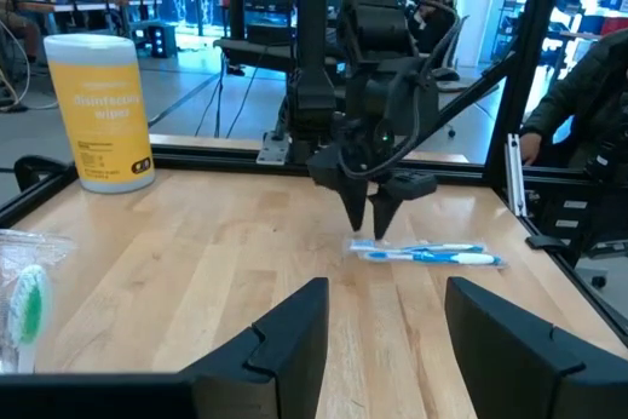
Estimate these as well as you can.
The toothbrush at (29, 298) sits 13.3 cm from the gripper's fingertips.
